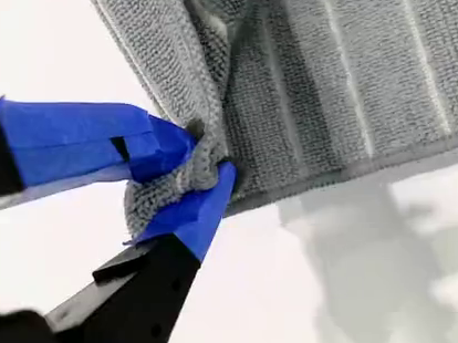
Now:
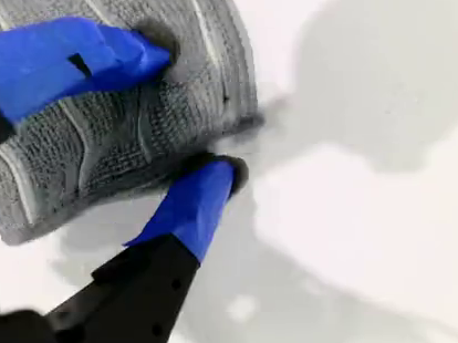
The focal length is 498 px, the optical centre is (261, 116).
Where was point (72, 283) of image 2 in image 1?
[328, 264]
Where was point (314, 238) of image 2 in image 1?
out of view
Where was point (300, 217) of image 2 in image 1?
out of view
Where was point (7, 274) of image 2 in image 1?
[272, 248]
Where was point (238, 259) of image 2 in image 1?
out of view
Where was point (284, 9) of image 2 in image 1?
out of view
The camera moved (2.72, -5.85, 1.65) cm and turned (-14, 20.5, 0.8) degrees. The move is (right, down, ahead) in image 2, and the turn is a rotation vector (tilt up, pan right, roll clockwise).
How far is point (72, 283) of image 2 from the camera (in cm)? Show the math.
Match in image 1: (328, 264)
Lens distortion: small
Corrected for the turn = (328, 264) rotated by (14, -20.5, -0.8) degrees = (149, 139)
Parallax in y = 139 − 283 = -144 px
Pixels from centre = 139 − 116 = 23 px
Depth = (focal length × move down − pixels from centre × move ahead) / parallax = (498 × (-5.85) − 23 × 1.65) / (-144) = (-2913.3 − 37.95) / (-144) = -2951.25 / (-144) = 20.5 cm
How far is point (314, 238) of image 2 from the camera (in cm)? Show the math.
Match in image 1: out of view, so can't triangulate
Estimated depth ≈ 19.3 cm
